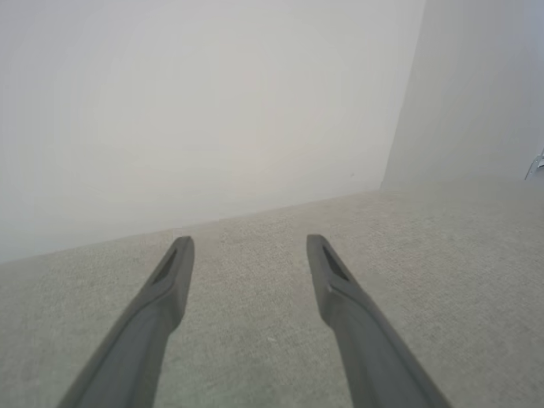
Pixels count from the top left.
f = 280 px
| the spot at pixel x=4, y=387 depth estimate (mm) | 145 |
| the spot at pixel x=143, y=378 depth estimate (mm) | 60 |
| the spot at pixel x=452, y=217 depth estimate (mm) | 339 |
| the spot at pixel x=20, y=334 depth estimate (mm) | 176 |
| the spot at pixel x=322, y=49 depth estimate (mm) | 510 |
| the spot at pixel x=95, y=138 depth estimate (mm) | 397 |
